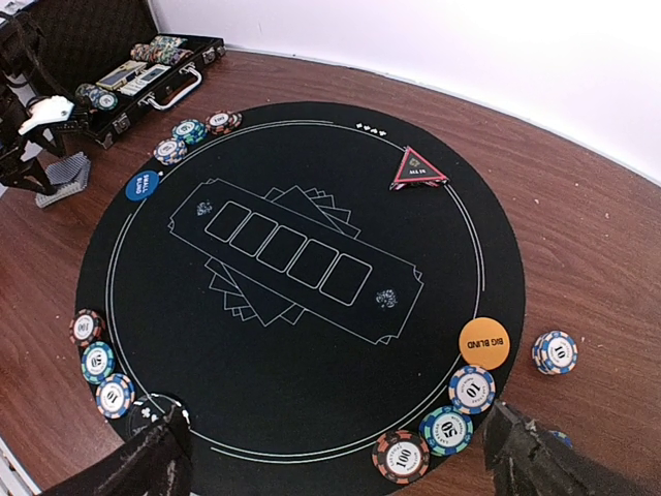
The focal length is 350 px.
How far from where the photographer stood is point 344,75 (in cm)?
51.3

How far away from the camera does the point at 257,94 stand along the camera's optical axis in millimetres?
492

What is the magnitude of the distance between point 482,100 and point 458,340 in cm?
38.2

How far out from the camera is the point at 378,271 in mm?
327

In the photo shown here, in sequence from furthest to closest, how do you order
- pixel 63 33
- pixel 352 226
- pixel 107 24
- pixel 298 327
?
pixel 107 24, pixel 63 33, pixel 352 226, pixel 298 327

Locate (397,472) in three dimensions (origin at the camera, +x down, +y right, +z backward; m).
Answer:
(0.169, 0.046, -0.220)

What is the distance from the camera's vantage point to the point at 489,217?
357mm

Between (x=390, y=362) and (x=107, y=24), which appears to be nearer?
(x=390, y=362)

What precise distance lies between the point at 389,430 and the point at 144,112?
0.553 meters

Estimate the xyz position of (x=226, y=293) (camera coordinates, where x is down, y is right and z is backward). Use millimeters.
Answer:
(46, -103, -318)

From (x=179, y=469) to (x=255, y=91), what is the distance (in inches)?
20.54

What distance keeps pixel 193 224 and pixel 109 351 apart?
0.162 metres

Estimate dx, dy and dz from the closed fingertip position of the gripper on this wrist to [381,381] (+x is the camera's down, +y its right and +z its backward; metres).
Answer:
(0.058, 0.036, -0.180)

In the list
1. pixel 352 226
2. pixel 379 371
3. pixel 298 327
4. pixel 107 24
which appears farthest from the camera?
pixel 107 24

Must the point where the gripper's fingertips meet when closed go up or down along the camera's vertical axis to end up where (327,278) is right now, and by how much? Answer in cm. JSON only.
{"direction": "up", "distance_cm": 2.4}

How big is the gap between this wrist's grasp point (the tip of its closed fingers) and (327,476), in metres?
0.187

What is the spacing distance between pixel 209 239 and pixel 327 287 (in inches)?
5.38

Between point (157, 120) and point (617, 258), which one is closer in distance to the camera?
point (617, 258)

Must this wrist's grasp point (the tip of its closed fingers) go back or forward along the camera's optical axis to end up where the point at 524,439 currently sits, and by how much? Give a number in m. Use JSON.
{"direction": "back", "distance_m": 0.021}

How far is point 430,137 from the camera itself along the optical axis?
0.425 metres

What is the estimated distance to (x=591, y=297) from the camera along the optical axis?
0.304 metres

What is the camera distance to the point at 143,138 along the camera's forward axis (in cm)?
45.2

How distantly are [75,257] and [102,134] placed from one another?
0.655 ft

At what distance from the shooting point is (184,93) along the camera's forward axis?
494 millimetres

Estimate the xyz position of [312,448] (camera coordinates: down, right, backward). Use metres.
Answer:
(0.160, -0.018, -0.244)

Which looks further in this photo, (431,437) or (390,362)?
(390,362)

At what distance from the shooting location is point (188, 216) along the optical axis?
1.205 ft
